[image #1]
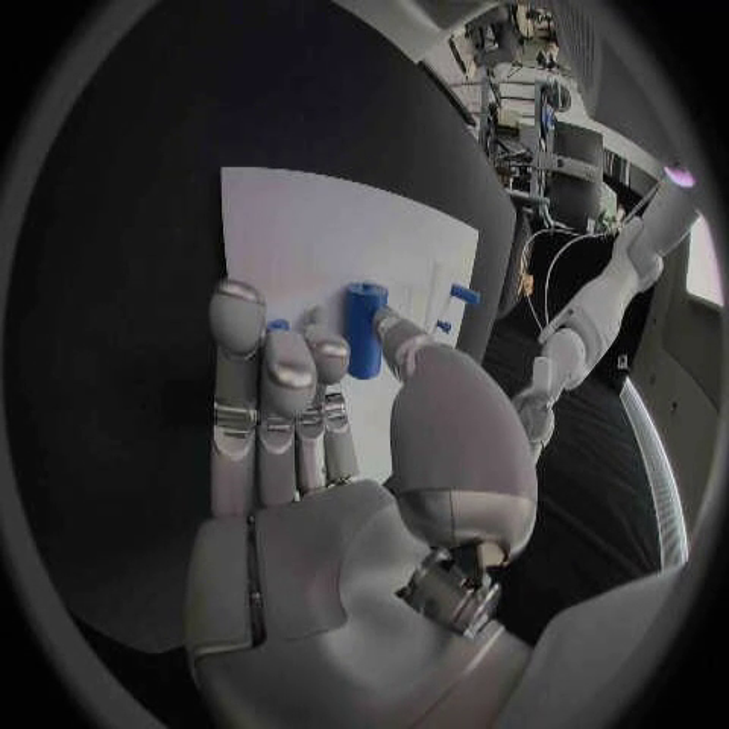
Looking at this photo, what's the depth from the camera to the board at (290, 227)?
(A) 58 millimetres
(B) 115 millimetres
(B) 115 millimetres

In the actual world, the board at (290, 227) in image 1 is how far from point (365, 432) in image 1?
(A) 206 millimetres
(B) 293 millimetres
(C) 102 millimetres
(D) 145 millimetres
(A) 206 millimetres

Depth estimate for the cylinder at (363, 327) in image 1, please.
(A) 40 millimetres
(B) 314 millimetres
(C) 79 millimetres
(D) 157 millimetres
(D) 157 millimetres

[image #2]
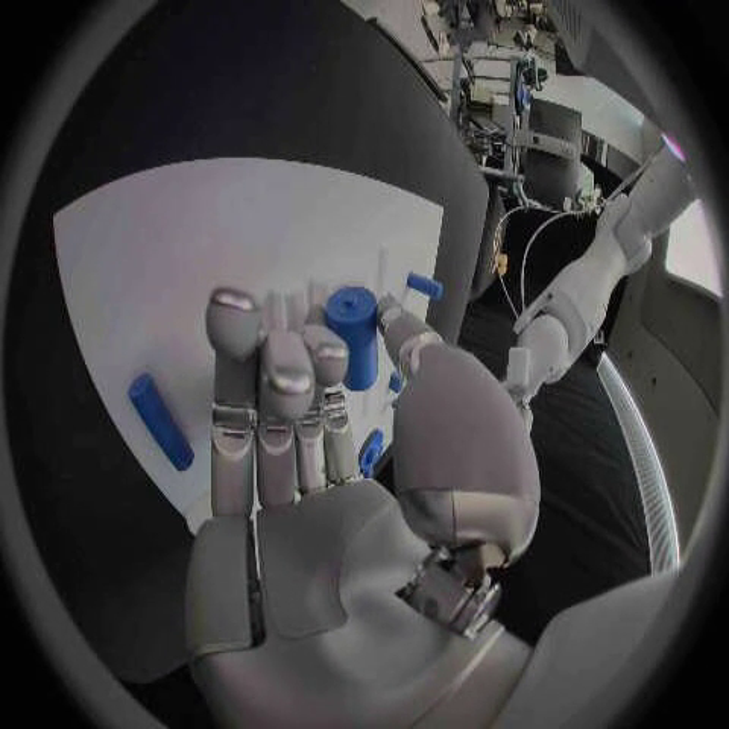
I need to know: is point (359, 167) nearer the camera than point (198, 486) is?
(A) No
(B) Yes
(A) No

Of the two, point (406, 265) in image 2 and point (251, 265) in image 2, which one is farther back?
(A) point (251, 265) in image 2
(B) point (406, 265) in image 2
(B) point (406, 265) in image 2

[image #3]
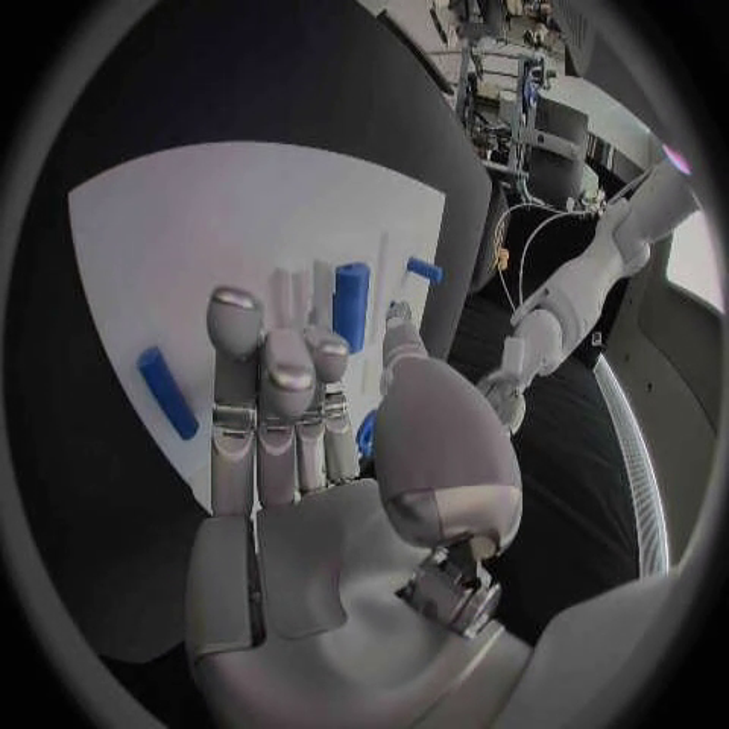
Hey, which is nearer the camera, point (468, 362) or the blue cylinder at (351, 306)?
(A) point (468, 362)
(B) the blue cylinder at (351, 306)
(B) the blue cylinder at (351, 306)

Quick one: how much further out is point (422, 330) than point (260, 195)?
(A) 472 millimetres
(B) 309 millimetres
(B) 309 millimetres

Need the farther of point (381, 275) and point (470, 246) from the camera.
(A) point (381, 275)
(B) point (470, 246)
(B) point (470, 246)

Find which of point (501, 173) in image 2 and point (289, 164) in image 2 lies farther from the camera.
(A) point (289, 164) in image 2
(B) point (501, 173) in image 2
(B) point (501, 173) in image 2

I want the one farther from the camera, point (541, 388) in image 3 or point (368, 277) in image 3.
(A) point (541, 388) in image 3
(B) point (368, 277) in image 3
(A) point (541, 388) in image 3

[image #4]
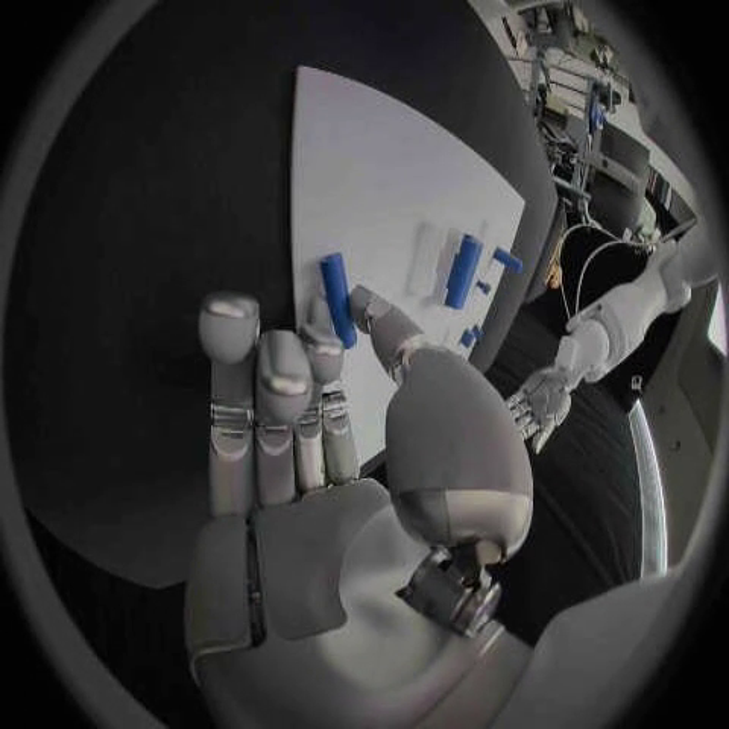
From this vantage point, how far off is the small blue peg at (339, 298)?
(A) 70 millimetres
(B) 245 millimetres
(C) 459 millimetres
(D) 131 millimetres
(D) 131 millimetres

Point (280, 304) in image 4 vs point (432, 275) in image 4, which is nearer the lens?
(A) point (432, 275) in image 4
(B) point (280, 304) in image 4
(B) point (280, 304) in image 4

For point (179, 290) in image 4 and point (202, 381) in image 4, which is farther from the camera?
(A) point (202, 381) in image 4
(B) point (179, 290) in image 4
(A) point (202, 381) in image 4

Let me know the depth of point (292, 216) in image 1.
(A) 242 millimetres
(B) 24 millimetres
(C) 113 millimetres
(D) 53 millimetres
(C) 113 millimetres

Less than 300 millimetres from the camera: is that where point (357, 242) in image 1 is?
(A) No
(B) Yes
(B) Yes

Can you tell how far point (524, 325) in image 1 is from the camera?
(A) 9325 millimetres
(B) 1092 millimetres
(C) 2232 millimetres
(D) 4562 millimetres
(C) 2232 millimetres

